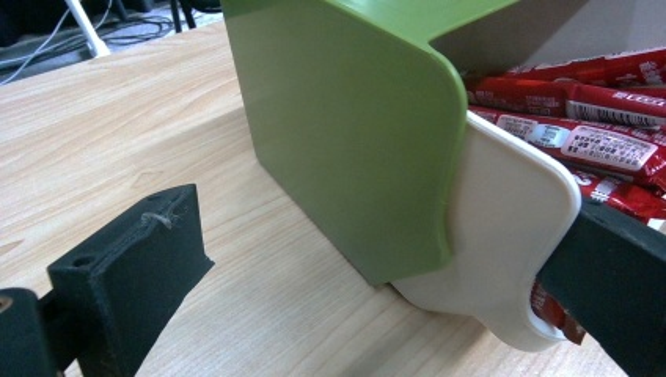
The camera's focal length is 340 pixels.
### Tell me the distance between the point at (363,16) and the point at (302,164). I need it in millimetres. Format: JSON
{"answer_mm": 90}

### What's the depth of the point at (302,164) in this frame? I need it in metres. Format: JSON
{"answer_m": 0.171}

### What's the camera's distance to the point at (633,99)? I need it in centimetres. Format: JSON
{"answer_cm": 12.6}

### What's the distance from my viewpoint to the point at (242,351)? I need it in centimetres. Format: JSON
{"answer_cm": 15.7}

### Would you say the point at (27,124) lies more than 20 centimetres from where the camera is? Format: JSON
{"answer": true}

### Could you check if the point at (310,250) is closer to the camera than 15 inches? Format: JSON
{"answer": true}

